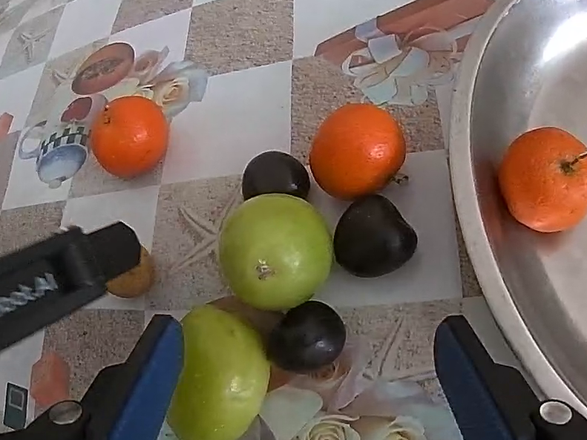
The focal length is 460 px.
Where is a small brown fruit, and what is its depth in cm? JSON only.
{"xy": [136, 283], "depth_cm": 17.9}
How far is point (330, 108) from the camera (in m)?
0.202
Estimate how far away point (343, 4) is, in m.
0.226
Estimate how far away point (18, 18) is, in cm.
34.7
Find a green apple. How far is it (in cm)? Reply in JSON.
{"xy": [276, 243], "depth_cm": 13.4}
